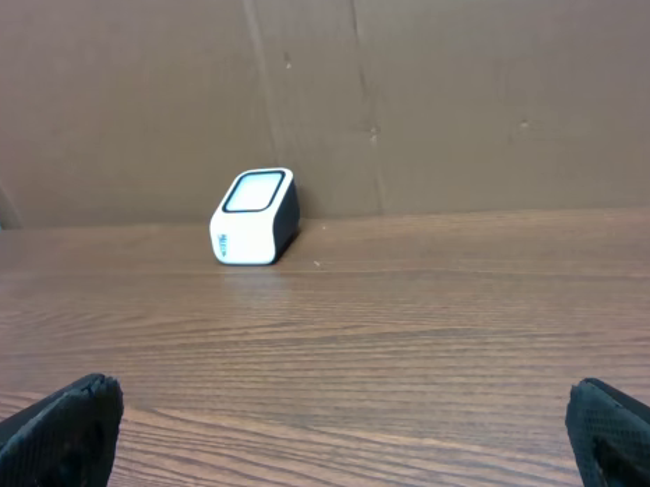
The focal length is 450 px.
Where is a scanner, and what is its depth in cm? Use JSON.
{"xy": [254, 216], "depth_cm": 55.8}
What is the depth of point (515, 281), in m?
0.452
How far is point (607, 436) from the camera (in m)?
0.080
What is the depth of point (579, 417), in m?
0.090
